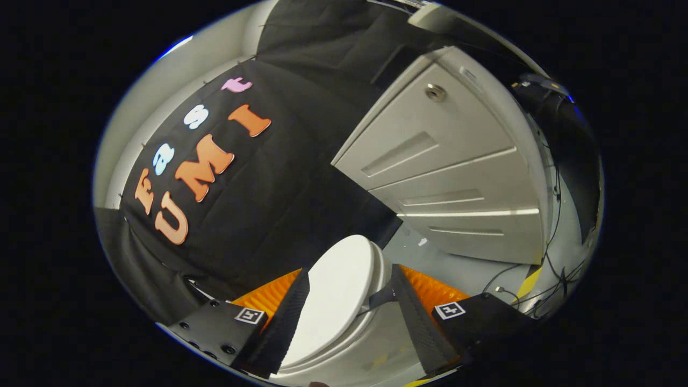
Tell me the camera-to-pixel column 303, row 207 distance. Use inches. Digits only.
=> 24.1
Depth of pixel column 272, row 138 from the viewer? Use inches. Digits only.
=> 22.7
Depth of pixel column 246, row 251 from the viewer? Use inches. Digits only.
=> 21.3
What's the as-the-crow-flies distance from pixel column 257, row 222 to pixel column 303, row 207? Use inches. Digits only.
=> 7.1
